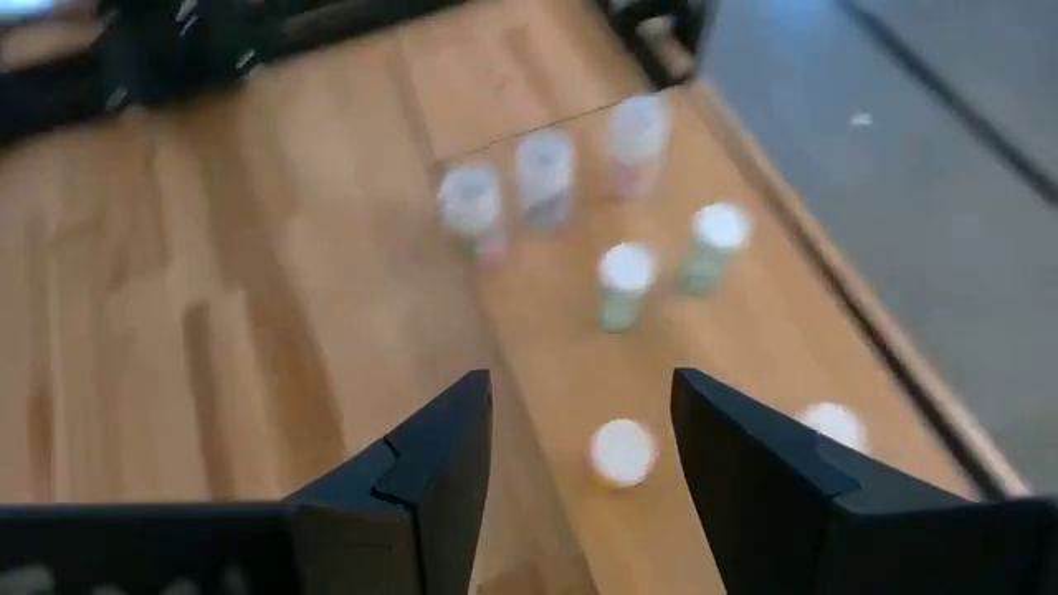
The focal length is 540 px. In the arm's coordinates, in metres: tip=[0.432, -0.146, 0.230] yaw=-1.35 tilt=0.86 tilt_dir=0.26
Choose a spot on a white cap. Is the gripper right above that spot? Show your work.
White cap: at (622, 440)
Spot straight below the gripper: (575, 510)
Error right in the picture: about 0.020 m
Error up in the picture: about 0.021 m
Picture right, in the arm's axes = (cos(yaw), sin(yaw)) = (cos(-1.35), sin(-1.35)) = (0.219, -0.976)
Picture up, in the arm's axes = (-sin(yaw), cos(yaw)) = (0.976, 0.219)
Move = error right * picture right + error up * picture up = 0.020 * (0.219, -0.976) + 0.021 * (0.976, 0.219) = (0.025, -0.015) m
Target = tip + move = (0.432, -0.146) + (0.025, -0.015) = (0.457, -0.161) m
Length of the move = sqrt(0.025^2 + (-0.015)^2) = 0.029 m
Lined up (within 0.02 m)? 0.029 >= 0.02, so no
